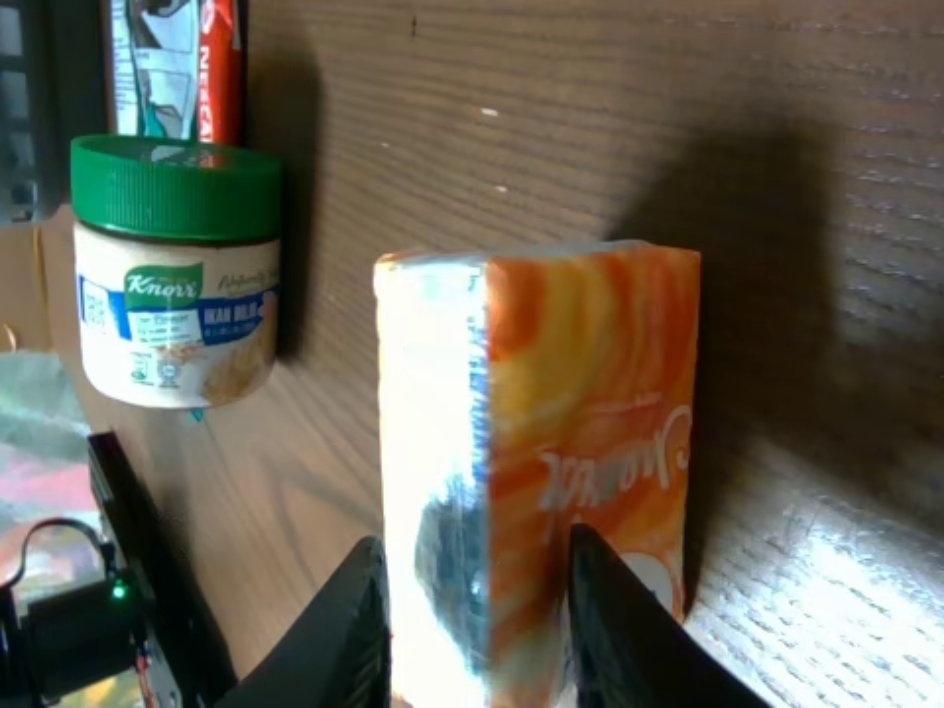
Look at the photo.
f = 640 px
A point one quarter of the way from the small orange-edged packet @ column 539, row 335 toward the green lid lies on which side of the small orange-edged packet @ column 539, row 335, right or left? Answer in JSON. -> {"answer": "left"}
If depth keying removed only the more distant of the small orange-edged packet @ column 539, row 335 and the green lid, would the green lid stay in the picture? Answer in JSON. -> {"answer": "no"}
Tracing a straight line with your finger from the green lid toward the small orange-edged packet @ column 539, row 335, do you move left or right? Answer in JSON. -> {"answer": "right"}
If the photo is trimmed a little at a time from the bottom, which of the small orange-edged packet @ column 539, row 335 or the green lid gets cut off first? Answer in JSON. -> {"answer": "the small orange-edged packet"}
